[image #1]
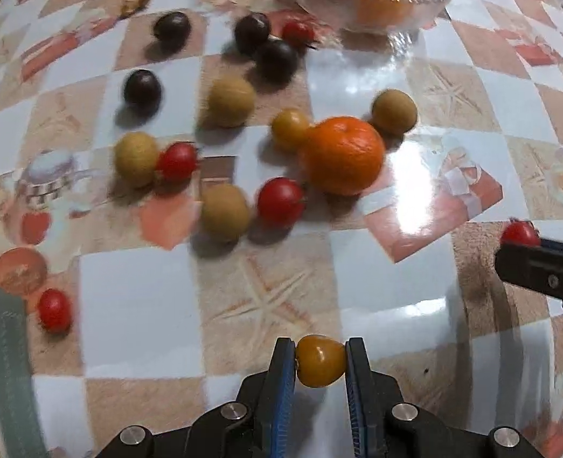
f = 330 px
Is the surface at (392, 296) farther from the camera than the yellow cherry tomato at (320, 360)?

yes

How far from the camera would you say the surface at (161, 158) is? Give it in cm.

roughly 15.4 cm

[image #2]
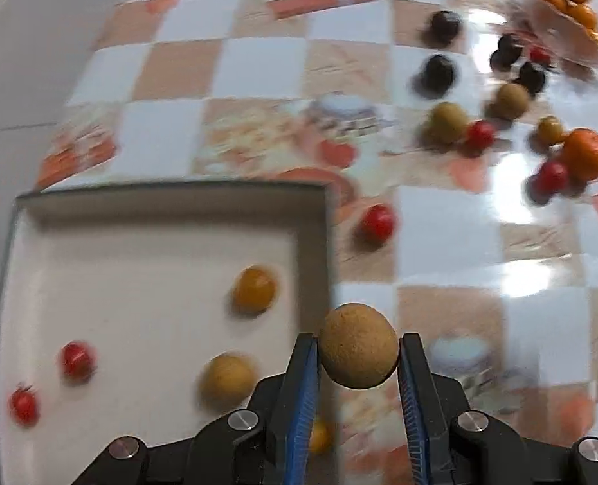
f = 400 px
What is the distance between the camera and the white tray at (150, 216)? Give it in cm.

roughly 23.9 cm

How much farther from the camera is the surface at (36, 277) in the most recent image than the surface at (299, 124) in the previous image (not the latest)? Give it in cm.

7.2 cm

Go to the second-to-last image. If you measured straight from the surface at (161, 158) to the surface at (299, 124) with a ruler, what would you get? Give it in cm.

roughly 6.9 cm

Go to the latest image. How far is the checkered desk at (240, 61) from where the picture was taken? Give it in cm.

roughly 27.9 cm

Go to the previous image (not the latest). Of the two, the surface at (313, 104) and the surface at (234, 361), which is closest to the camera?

the surface at (234, 361)

